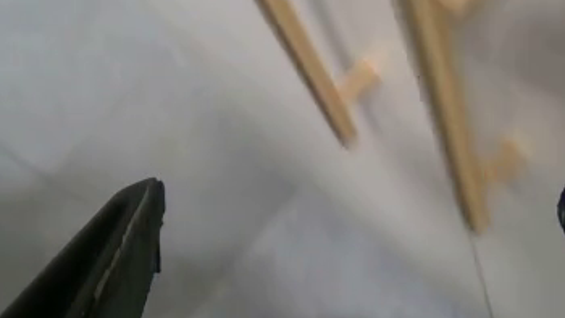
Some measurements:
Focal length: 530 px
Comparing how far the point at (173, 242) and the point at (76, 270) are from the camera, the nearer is the point at (76, 270).
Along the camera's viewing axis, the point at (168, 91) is 614 mm out.
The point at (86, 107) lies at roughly 573 mm from the camera.
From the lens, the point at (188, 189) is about 728 mm away.
